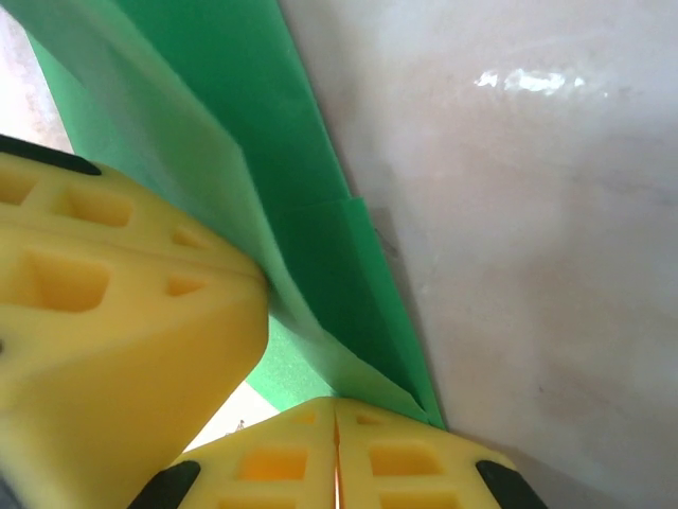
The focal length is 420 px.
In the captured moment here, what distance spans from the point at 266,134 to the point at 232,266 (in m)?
0.023

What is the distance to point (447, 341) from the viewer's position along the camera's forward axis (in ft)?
0.216

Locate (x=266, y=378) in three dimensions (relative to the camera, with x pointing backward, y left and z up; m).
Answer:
(-0.104, 0.018, -0.030)

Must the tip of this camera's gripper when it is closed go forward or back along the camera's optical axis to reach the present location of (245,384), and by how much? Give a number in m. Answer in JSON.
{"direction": "forward", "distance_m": 0.021}

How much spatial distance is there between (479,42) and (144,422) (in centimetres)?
6.3

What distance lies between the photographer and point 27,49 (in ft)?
0.414

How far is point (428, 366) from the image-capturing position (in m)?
0.070

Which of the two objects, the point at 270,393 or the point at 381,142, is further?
the point at 270,393

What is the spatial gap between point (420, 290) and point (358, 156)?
2.3 centimetres

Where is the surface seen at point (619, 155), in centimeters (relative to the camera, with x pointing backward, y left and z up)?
(-4.4, -3.0, 1.1)

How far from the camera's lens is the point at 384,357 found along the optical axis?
0.075 meters

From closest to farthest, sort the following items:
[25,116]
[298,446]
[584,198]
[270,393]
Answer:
[584,198], [298,446], [270,393], [25,116]

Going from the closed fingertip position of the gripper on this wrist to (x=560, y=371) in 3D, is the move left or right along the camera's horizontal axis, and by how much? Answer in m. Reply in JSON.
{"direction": "right", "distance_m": 0.029}

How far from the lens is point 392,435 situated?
72 mm

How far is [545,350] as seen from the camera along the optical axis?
56 millimetres

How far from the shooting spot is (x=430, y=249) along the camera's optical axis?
62 mm

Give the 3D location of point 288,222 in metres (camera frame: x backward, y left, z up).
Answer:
(-0.076, 0.009, 0.007)

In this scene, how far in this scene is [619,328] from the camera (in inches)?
1.96

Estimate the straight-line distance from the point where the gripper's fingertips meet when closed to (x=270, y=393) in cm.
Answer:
2.2

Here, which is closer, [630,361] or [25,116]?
[630,361]

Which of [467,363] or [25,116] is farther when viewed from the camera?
[25,116]

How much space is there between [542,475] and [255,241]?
0.202 ft

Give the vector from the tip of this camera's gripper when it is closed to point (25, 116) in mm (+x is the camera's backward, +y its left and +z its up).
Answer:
(-51, 110, 85)

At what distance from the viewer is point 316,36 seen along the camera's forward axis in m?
0.063

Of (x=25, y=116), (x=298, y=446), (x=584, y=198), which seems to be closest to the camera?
(x=584, y=198)

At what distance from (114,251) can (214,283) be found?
0.014 m
